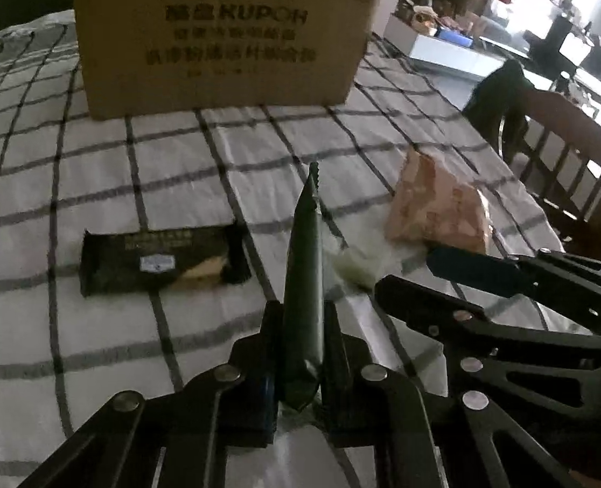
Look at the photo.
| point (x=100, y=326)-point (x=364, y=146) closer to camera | point (x=100, y=326) |
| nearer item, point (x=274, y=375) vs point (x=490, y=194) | point (x=274, y=375) |
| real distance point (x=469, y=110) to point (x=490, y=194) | 0.264 m |
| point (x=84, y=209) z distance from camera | 0.175 m |
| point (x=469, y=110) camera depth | 0.443 m |
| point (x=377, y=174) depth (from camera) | 0.244 m |
